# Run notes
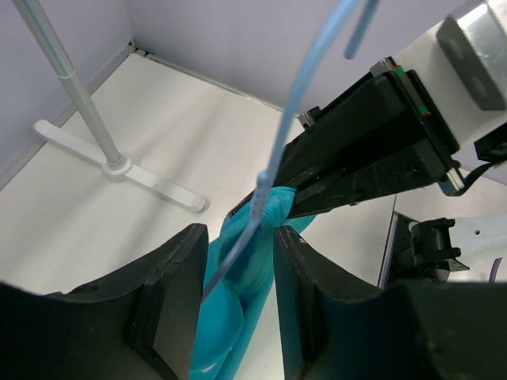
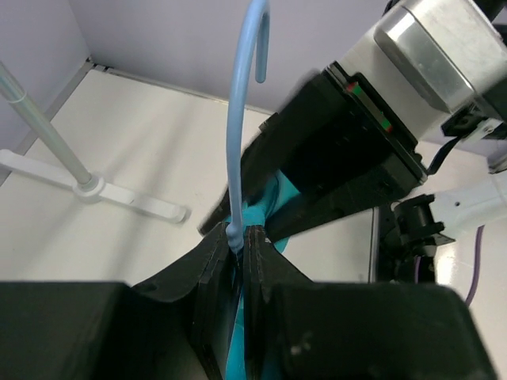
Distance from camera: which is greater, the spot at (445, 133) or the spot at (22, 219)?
spot at (22, 219)
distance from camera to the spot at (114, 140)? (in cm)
63.9
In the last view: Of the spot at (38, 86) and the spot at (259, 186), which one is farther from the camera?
spot at (38, 86)
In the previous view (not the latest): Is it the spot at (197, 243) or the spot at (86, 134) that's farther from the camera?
spot at (86, 134)
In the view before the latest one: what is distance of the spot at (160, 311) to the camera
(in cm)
7.4
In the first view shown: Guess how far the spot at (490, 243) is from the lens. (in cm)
42.3
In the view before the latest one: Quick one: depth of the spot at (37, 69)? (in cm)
57.0
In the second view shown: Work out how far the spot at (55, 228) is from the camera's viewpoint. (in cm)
54.1
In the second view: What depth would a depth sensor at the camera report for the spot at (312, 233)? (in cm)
59.2
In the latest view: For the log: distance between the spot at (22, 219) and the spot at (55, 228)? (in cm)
6.2
